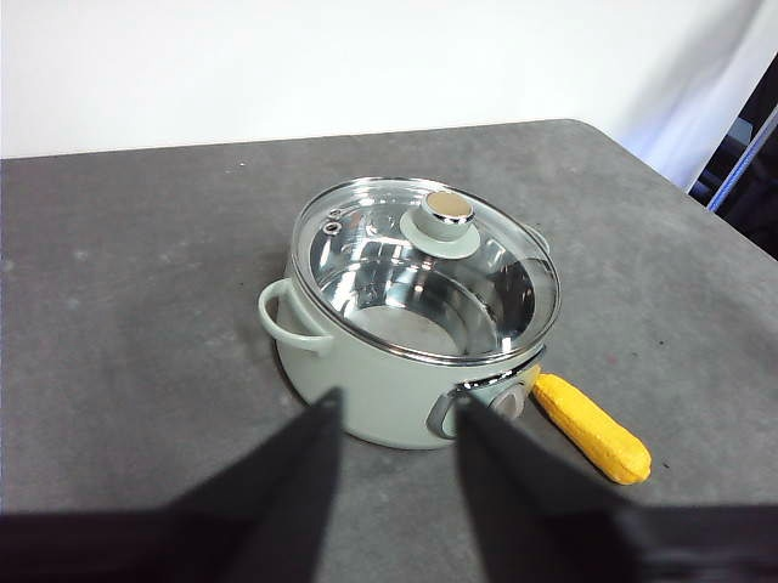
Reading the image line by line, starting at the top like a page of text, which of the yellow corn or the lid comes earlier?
The lid

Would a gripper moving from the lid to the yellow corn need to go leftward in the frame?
No

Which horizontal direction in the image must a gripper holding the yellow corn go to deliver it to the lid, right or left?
Left

